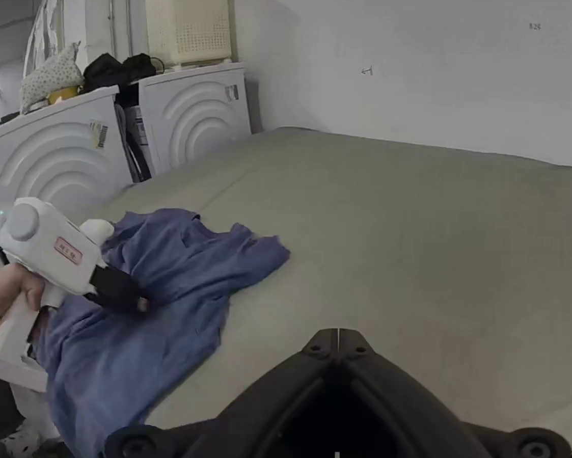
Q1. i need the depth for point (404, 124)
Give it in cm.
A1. 101.3 cm

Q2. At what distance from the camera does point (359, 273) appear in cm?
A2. 39.2 cm

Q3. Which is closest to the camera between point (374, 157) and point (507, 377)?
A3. point (507, 377)

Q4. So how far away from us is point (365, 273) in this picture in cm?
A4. 39.0 cm

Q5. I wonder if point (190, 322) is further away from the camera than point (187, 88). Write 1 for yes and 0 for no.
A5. 0

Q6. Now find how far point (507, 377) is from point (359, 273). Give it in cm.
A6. 23.5 cm

